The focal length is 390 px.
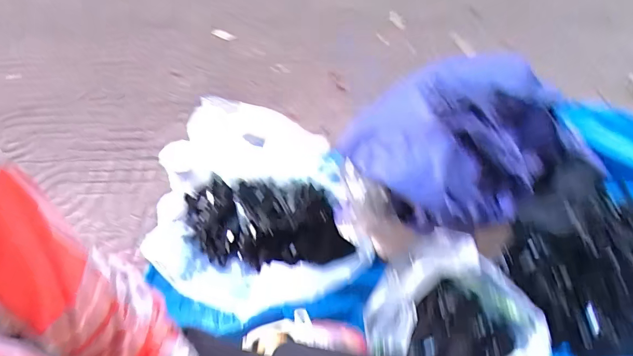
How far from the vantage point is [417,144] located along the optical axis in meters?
0.634

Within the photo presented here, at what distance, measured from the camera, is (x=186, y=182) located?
3.376ft

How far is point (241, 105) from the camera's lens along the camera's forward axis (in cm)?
114.7

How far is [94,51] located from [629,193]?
6.242 ft

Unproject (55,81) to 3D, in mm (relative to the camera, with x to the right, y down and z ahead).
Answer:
(-1002, -372, 1515)

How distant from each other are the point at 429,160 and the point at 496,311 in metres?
0.272

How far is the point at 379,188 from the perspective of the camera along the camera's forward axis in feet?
2.127

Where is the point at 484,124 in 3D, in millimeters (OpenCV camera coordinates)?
(260, -83, 611)

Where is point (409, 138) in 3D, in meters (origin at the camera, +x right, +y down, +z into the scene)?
(0.150, -0.063, 0.637)

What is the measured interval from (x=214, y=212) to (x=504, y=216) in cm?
62.0

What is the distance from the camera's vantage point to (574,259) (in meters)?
0.855

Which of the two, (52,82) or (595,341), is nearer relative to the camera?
(595,341)

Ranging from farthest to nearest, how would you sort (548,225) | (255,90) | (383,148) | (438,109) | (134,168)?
(255,90)
(134,168)
(548,225)
(383,148)
(438,109)

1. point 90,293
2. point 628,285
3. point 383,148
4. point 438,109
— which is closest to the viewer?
point 90,293

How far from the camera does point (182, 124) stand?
3.783 ft

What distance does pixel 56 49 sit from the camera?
161.5 cm

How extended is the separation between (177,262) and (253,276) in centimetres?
18.7

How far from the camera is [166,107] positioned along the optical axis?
4.217 ft

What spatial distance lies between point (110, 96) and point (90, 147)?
0.815 ft

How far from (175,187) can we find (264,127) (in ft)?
0.947

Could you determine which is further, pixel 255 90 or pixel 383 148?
pixel 255 90

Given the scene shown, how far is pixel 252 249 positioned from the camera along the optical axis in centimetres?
88.3

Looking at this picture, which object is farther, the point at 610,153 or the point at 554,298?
the point at 610,153
